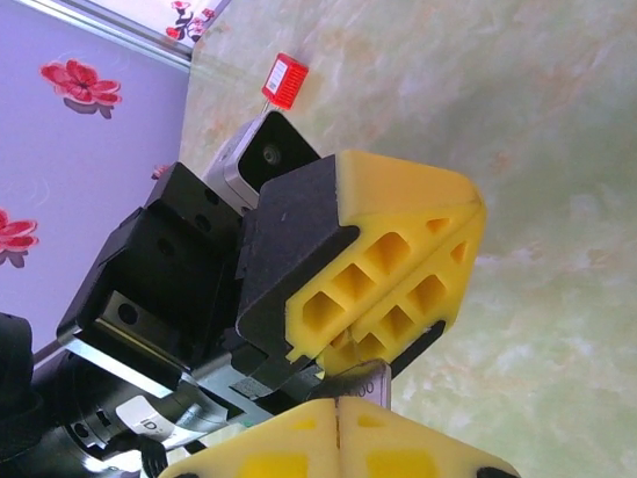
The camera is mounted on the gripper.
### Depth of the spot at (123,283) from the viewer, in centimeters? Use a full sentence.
The spot at (123,283) appears at a camera distance of 12.5 centimeters.

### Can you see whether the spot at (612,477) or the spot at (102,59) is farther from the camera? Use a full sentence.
As for the spot at (612,477) and the spot at (102,59), the farther away is the spot at (102,59).

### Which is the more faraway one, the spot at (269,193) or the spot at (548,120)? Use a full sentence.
Between the spot at (269,193) and the spot at (548,120), the object deeper in the scene is the spot at (548,120).

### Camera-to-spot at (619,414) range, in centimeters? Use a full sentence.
The distance from the camera to the spot at (619,414) is 18.7 centimeters.

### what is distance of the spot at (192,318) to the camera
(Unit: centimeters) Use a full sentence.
The camera sees the spot at (192,318) at a depth of 13.3 centimeters.

